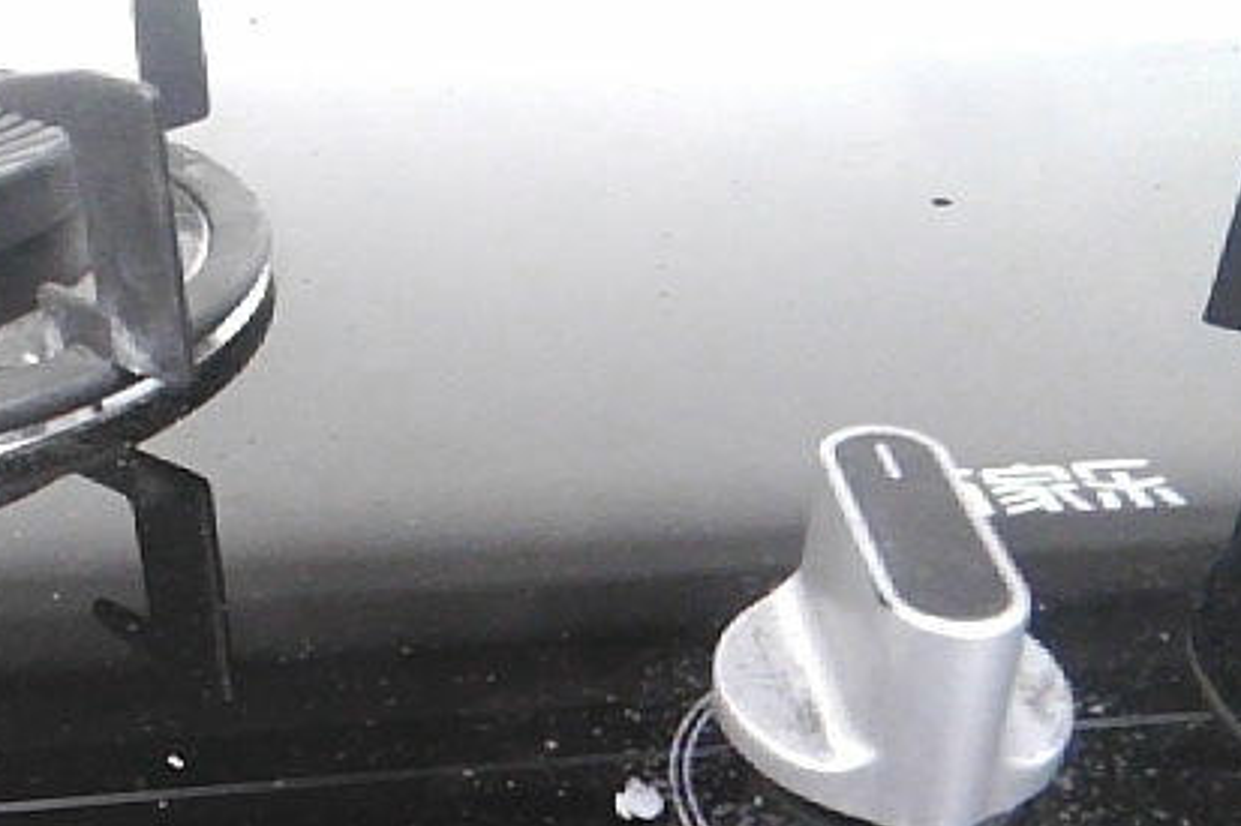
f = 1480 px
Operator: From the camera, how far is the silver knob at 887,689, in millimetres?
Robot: 159
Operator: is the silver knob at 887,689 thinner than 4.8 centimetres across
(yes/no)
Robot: Yes.
